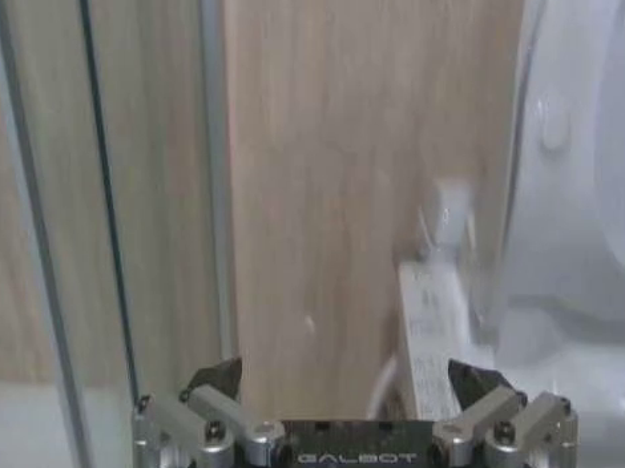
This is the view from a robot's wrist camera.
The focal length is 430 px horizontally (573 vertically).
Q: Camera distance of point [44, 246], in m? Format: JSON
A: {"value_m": 0.420}
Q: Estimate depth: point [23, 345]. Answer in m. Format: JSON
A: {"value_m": 0.994}
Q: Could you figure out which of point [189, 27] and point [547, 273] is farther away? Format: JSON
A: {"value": "point [189, 27]"}
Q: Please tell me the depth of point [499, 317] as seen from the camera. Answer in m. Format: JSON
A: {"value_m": 0.544}
